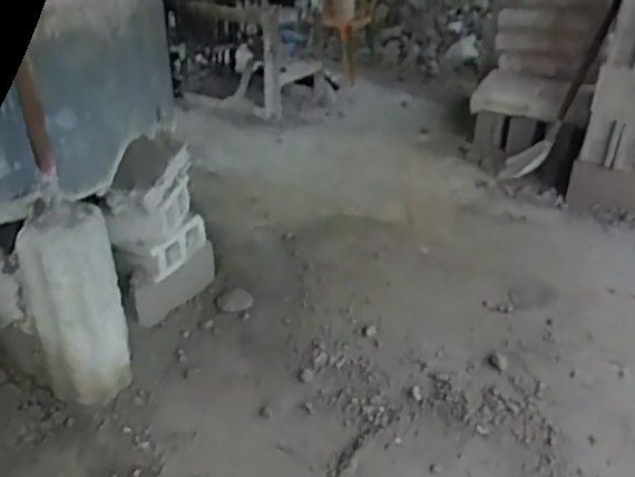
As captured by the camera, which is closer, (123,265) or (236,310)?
(123,265)

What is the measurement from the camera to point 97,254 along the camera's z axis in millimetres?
1719

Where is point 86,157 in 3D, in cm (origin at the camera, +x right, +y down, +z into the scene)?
(-62.1, -21.7, 179.5)

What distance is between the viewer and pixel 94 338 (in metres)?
1.752

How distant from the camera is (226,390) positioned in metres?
1.936

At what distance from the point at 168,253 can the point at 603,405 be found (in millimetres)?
1384

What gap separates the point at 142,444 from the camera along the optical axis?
174.5cm

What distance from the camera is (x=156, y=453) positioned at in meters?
1.726

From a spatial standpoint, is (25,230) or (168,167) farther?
(168,167)

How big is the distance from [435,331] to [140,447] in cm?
99.1

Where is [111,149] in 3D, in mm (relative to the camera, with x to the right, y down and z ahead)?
(-564, -243, 1831)

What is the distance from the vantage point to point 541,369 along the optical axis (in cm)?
205.6

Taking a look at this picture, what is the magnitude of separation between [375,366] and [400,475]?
41.6 centimetres

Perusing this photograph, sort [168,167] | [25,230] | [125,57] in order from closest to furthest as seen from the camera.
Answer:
[25,230], [125,57], [168,167]

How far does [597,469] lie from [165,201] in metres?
1.414

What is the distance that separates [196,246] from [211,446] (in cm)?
75.1

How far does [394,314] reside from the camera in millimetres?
2223

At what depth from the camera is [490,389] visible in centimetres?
194.3

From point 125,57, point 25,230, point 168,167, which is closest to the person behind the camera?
point 25,230

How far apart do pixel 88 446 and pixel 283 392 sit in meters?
0.540

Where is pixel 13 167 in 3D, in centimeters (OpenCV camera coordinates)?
(-75.7, -17.6, 166.4)

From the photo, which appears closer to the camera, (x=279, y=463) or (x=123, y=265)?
(x=279, y=463)

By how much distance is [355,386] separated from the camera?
6.348ft
